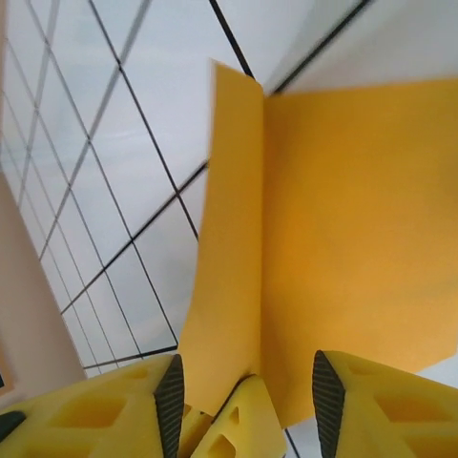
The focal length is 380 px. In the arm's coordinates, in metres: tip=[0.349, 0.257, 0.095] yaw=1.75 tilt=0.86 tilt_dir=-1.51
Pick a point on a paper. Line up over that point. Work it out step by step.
Paper: at (364, 210)
Where the gripper would land: (410, 268)
Error right in the picture ≈ -0.021 m
Error up in the picture ≈ 0.019 m
Picture right, in the arm's axes = (cos(yaw), sin(yaw)) = (cos(1.75), sin(1.75)) = (-0.178, 0.984)
Picture up, in the arm's axes = (-sin(yaw), cos(yaw)) = (-0.984, -0.178)
Move = error right * picture right + error up * picture up = -0.021 * (-0.178, 0.984) + 0.019 * (-0.984, -0.178) = (-0.015, -0.024) m
Target = tip + move = (0.349, 0.257) + (-0.015, -0.024) = (0.334, 0.233) m
Distance to move = sqrt((-0.015)^2 + (-0.024)^2) = 0.028 m
Lined up before the move (within 0.02 m)? 0.028 >= 0.02, so no
